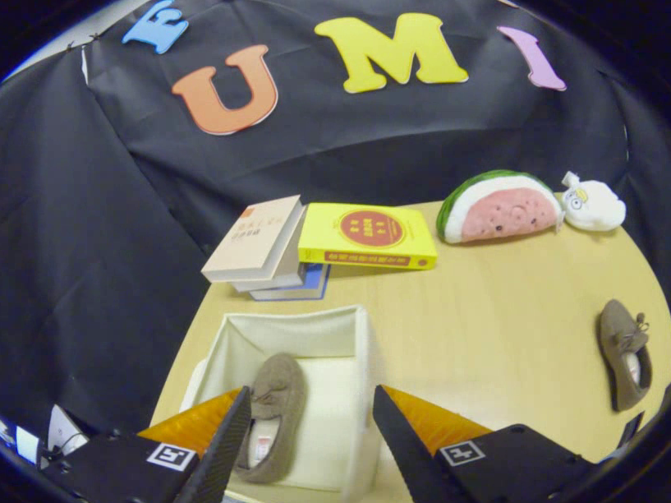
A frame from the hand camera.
Going by the photo, to move the white storage box at x=330, y=340 to where the watermelon plush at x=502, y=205 is, would you go right or left?
A: right
B: left

A

in terms of distance from the camera, is the white storage box at x=330, y=340 farther or closer than the yellow book?
A: closer
B: farther

A

Does the watermelon plush appear to the left or to the right of the yellow book in the frame?
A: left
B: right

B

